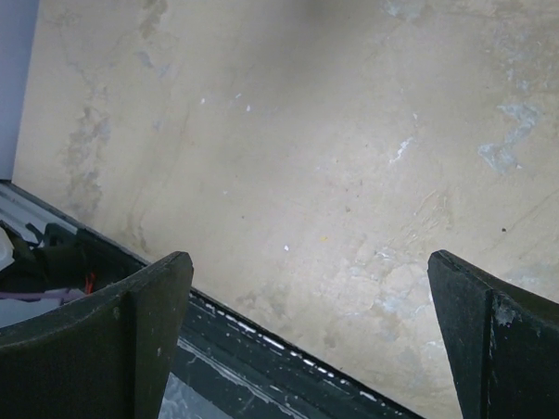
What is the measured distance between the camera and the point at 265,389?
449mm

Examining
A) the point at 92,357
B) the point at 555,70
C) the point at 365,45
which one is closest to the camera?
the point at 92,357

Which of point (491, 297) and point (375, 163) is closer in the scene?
point (491, 297)

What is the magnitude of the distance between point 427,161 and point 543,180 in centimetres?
9.5

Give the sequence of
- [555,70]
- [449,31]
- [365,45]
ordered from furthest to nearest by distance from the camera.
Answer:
[365,45], [449,31], [555,70]

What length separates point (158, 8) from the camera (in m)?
0.544

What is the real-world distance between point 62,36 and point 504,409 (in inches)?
30.27

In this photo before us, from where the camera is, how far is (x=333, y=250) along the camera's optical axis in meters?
0.407

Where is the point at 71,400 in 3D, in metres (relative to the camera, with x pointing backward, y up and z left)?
(-0.079, -0.037, 0.040)

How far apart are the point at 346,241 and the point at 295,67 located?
19.3 cm

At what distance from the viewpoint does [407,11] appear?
0.363 metres

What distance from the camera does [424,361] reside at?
1.172 feet

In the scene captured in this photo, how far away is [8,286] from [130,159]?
0.214 m

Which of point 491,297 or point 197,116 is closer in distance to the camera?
point 491,297

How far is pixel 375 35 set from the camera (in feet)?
1.247

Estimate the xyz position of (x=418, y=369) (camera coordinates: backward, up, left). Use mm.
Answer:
(-360, -149, -130)

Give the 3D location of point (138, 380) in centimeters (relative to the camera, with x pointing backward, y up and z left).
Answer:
(-10.7, -4.5, 3.7)

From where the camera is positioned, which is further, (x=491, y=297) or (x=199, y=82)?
(x=199, y=82)

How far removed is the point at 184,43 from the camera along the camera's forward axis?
1.701ft

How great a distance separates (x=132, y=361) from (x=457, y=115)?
329 mm

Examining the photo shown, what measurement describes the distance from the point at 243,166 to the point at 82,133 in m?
0.317

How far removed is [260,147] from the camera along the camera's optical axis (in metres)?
0.455

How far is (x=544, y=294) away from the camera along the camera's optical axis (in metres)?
0.304
